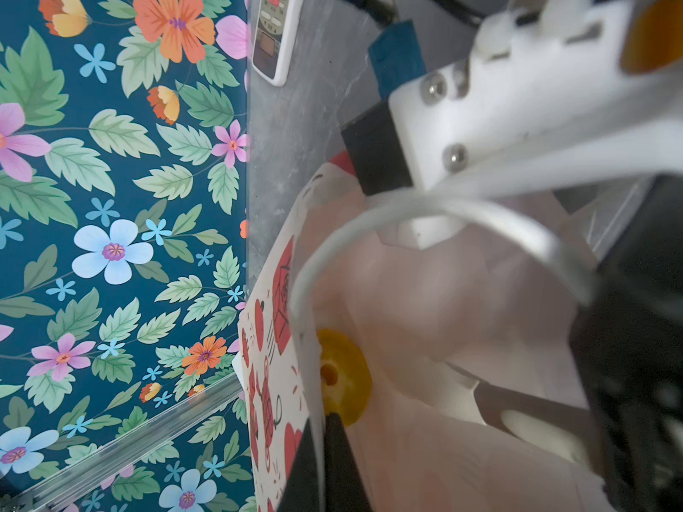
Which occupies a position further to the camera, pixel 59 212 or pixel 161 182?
pixel 161 182

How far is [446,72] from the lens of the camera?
70mm

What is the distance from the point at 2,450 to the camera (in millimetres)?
346

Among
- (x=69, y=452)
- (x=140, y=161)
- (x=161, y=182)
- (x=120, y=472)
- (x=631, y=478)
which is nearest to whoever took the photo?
(x=631, y=478)

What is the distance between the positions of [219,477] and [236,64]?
0.617m

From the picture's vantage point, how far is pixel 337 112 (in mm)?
281

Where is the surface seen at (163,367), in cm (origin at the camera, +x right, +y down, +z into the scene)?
(-31.0, 18.1, 47.9)

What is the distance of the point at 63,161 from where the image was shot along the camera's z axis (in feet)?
0.955

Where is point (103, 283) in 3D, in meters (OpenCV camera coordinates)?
(-0.317, 0.035, 0.362)

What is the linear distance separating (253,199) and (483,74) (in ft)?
1.292

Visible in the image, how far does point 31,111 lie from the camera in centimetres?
26.2

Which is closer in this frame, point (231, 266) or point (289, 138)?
point (289, 138)

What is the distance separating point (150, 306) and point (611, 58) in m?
0.511

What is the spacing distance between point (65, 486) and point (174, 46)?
0.608 meters

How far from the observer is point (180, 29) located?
0.318 m

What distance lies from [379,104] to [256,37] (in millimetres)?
314

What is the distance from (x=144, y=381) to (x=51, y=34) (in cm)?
44.9

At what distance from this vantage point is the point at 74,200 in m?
0.310

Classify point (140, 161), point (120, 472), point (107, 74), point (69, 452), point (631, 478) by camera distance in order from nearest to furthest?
point (631, 478)
point (107, 74)
point (140, 161)
point (69, 452)
point (120, 472)

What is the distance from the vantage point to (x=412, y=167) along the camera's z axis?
7.4 cm

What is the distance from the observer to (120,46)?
0.289 metres

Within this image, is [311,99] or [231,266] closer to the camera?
[311,99]

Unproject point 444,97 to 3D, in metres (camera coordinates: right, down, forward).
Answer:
(0.024, -0.035, 0.070)
